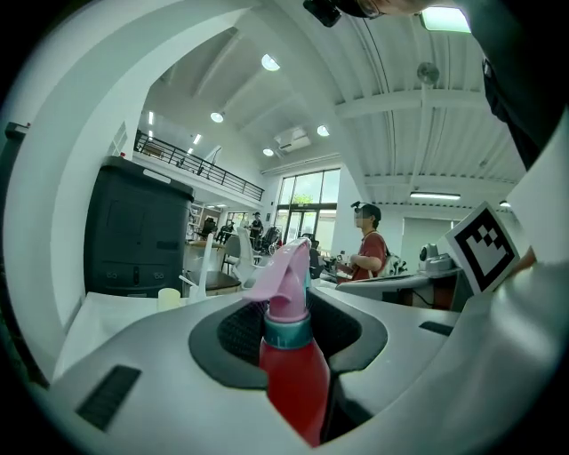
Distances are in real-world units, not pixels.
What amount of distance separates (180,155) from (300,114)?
4.968m

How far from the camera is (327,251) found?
17.154 ft

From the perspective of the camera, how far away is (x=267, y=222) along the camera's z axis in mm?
6951

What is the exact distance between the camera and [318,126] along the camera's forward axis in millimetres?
4439

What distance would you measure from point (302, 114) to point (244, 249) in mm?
5326

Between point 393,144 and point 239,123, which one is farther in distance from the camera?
point 239,123

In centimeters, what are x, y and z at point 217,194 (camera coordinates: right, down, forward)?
(-299.9, -144.6, 552.9)

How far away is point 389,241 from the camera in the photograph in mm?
3836

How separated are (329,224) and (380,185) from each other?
2937 millimetres

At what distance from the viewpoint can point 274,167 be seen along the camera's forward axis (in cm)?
678.5

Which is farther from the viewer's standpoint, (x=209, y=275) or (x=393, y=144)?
(x=393, y=144)

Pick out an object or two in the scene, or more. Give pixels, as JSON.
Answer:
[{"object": "spray bottle", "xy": [292, 372]}]

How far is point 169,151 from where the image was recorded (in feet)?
13.338

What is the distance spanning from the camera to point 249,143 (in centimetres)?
609.5

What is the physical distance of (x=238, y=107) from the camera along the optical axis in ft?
13.403

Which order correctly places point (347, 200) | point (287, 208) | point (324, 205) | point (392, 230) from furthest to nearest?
1. point (287, 208)
2. point (324, 205)
3. point (347, 200)
4. point (392, 230)

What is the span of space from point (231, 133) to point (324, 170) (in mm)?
4682

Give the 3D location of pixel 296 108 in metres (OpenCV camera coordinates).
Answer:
(0.424, -4.270, 3.932)
